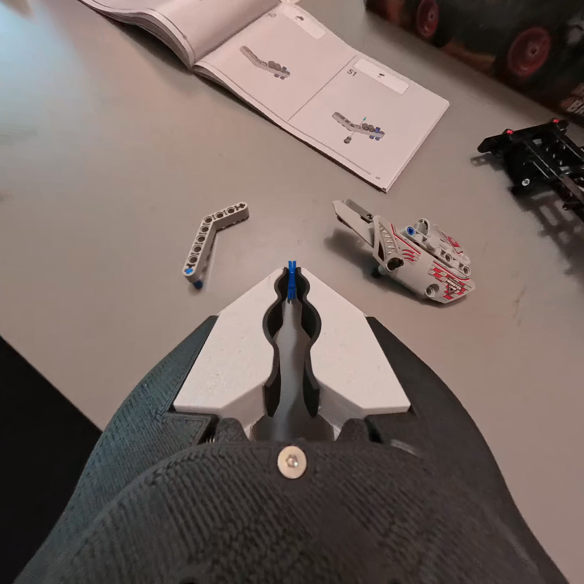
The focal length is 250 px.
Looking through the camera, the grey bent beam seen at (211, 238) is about 16 centimeters away.
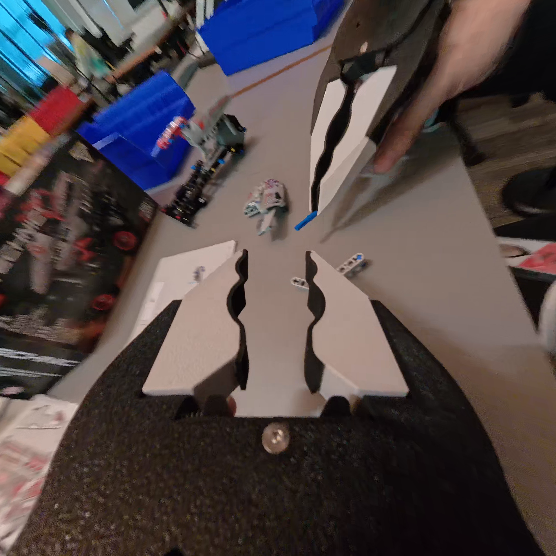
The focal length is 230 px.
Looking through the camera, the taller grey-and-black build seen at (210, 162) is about 34 centimeters away.
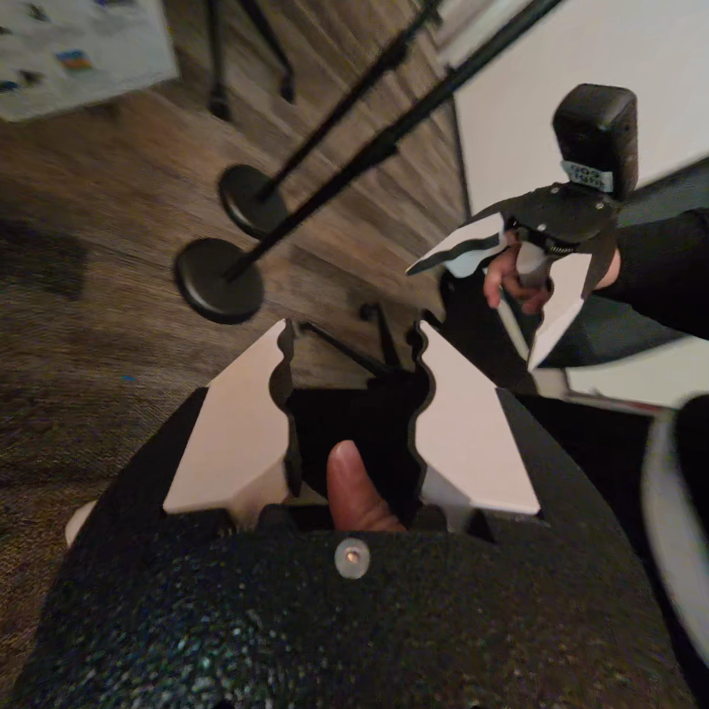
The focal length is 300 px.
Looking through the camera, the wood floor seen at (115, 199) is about 69 centimeters away.
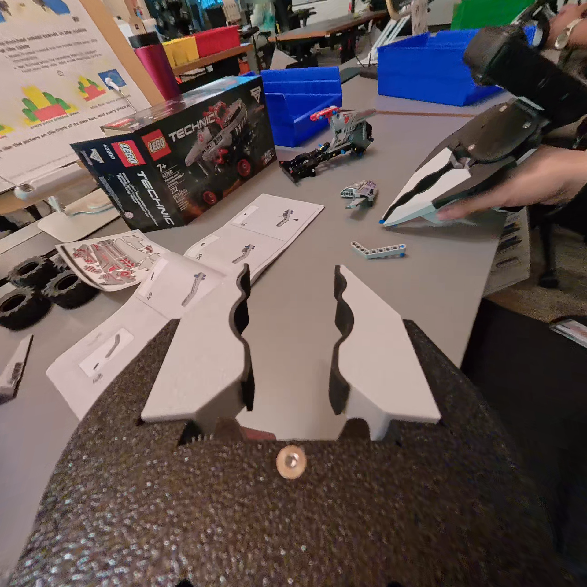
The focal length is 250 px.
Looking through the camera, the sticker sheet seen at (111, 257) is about 35 centimeters away.
